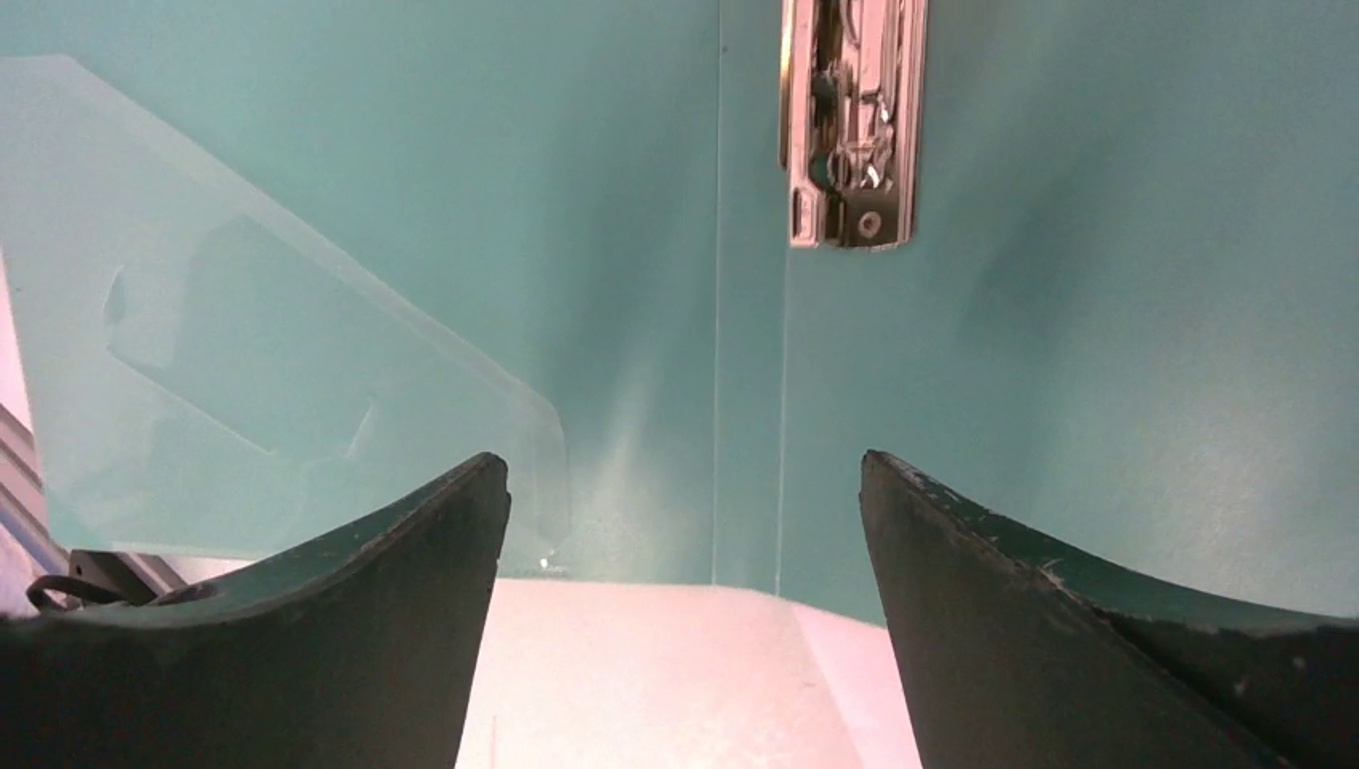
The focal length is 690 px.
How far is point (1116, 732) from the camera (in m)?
0.063
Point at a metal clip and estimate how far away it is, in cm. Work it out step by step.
Pixel: (851, 68)
Edges: (781, 123), (919, 125)
Apparent span = √((919 − 781)² + (125 − 123)²) = 138 px
Real span ≈ 3.4 cm
Distance = focal length × real span / apparent span = 690 × 3.4 / 138 = 17.0 cm
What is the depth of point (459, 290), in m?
0.245
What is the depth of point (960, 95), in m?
0.168
